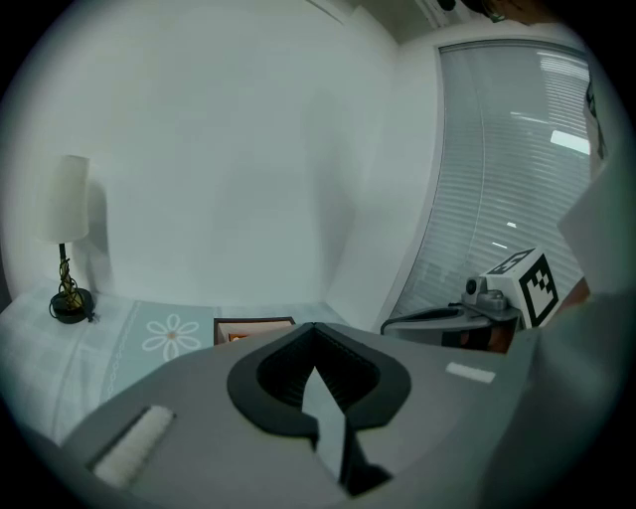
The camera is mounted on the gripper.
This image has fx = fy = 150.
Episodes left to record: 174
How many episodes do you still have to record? 174 episodes
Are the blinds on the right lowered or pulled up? The blinds are lowered over the window.
Compute the depth of the box at pixel (253, 328) in camera coordinates. (in centimeters) 33.0 centimeters
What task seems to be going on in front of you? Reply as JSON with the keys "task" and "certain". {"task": "using hand-held grippers around a table with a lamp on it, exact goal unclear", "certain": false}
Estimate how far from the lens the spot at pixel (437, 230) is. (in centimeters) 41.4 centimeters
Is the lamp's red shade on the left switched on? The lamp's shade is white, not red, and it doesn't appear to be lit.
